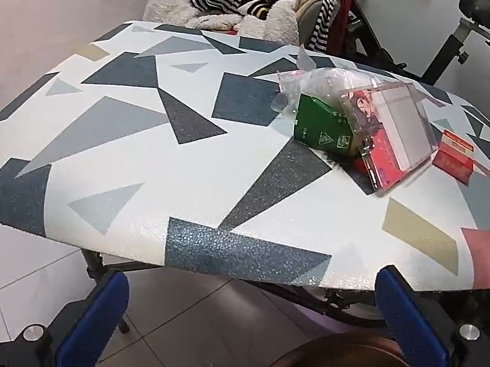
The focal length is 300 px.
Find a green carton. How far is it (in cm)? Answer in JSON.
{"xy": [321, 127], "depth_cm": 29.8}
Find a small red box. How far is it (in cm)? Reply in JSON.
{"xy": [456, 158], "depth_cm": 32.2}
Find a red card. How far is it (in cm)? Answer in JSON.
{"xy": [388, 132], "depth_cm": 29.4}
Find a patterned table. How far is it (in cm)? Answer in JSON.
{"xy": [163, 169], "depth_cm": 25.2}
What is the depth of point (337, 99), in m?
0.287
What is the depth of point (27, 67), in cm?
79.9
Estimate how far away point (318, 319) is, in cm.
50.3
